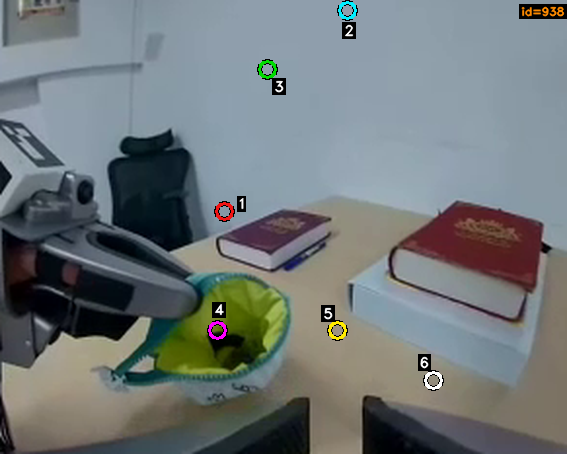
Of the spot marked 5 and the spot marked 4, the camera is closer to the spot marked 4.
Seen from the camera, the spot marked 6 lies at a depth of 283 millimeters.
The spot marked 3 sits 1112 millimeters from the camera.
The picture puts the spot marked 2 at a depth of 795 millimeters.
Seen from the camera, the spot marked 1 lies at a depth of 1663 millimeters.
